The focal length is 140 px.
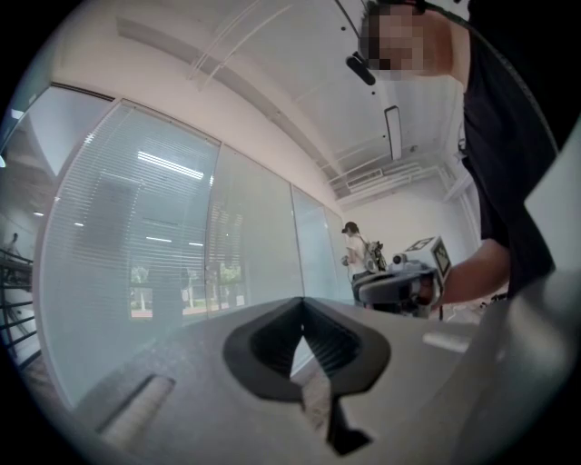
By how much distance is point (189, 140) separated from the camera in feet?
2.81

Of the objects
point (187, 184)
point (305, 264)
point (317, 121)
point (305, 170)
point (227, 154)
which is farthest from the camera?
point (305, 170)

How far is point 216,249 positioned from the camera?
0.88 meters

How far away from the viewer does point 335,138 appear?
232.9 centimetres

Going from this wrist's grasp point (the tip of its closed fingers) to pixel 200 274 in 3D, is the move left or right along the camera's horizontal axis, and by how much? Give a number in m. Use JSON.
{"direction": "left", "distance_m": 0.596}

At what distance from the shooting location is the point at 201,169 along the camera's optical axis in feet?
3.02

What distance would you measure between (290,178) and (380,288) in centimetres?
197.6

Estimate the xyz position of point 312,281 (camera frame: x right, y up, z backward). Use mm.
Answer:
(246, -653, -1648)

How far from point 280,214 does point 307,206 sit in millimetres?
679

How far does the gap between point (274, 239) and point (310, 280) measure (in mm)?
700

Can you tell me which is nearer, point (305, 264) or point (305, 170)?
point (305, 264)

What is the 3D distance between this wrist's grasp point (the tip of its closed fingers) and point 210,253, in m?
0.93

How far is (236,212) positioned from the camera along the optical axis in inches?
43.13

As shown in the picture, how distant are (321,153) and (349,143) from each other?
62.2 centimetres

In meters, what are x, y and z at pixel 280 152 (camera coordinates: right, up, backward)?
(-0.187, 1.206, -1.953)

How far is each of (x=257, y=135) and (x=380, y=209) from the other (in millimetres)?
3157

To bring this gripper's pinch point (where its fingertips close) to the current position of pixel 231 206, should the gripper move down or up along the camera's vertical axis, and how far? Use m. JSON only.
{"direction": "up", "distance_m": 0.247}

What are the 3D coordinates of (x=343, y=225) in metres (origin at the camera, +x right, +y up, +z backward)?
(1.296, 0.111, -3.399)

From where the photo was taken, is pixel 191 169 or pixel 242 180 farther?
pixel 242 180

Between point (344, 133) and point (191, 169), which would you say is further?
point (344, 133)

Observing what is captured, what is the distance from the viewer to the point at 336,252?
252.8 centimetres

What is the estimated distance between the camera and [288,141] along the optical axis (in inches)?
89.15

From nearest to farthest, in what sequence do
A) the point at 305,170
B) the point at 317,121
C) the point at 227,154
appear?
the point at 227,154, the point at 317,121, the point at 305,170

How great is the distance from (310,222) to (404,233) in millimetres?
2368

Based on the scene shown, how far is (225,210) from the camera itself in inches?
40.12

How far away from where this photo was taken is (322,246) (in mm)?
2138

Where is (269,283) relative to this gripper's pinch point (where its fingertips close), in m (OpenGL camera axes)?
(-0.218, -0.421, -1.041)
